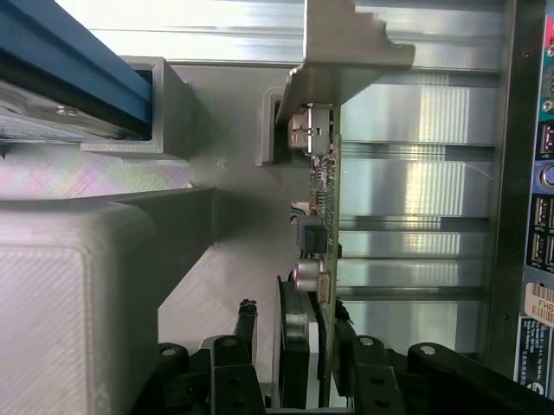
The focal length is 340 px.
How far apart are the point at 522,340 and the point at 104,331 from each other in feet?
0.692

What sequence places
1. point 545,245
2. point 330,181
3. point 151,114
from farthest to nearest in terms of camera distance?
point 545,245 → point 151,114 → point 330,181

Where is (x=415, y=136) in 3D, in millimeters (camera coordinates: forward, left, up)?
(184, -76, 41)

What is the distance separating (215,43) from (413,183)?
0.130 meters

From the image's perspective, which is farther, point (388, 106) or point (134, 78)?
point (388, 106)

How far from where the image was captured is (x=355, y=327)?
193 millimetres

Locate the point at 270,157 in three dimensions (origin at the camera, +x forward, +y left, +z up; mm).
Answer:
(140, 2, 22)

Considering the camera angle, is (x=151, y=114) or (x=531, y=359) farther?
(x=531, y=359)

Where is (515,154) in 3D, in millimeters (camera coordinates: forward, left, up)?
(168, -119, 29)

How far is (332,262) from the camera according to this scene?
0.339ft

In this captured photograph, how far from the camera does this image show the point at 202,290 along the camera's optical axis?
183 mm

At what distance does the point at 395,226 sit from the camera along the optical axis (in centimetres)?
18.9

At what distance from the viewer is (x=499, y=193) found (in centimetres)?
17.2

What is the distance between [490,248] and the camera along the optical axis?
0.591 feet

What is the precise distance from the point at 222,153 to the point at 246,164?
14 millimetres

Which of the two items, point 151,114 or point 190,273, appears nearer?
point 151,114

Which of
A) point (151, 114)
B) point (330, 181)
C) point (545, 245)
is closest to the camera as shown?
point (330, 181)

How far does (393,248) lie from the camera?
0.190m

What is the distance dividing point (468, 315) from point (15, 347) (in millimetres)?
213

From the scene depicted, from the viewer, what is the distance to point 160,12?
17.4 cm

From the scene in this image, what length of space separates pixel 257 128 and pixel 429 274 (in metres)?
0.125

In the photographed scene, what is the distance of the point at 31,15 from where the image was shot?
0.068 m

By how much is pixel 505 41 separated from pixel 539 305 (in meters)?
0.132
